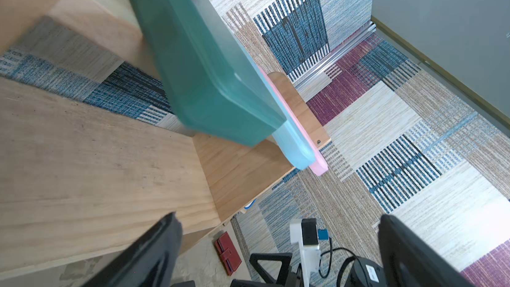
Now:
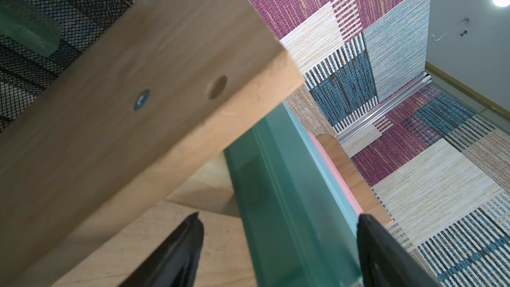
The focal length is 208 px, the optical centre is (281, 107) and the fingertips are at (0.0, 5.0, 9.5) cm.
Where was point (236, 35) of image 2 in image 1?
out of view
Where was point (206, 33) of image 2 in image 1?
out of view
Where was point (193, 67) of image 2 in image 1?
out of view
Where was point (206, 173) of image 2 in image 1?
out of view
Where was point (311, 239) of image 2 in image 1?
[214, 50]
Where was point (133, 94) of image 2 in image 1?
out of view
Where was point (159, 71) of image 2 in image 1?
out of view
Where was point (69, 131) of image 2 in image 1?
out of view
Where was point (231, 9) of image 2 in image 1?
out of view
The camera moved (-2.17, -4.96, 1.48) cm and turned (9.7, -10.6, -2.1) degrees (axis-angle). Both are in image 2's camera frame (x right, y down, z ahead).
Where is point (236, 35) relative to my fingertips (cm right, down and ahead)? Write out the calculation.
Same point in image 1: out of view, so can't triangulate
Depth ~ 7.5 cm
Right of the camera ~ -1.6 cm
Down from the camera ~ -2.4 cm
Offset = (right, down, depth) - fingertips = (-1.6, -2.4, 7.5) - (0.0, 5.0, 9.5) = (-1.6, -7.4, -2.0) cm
Between the fingers? no
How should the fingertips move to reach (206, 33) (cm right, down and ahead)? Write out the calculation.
Same point in image 1: out of view, so can't triangulate
Depth ~ 8.8 cm
Right of the camera ~ -3.2 cm
Down from the camera ~ -2.9 cm
Offset = (right, down, depth) - fingertips = (-3.2, -2.9, 8.8) - (0.0, 5.0, 9.5) = (-3.2, -7.9, -0.7) cm
Between the fingers? no
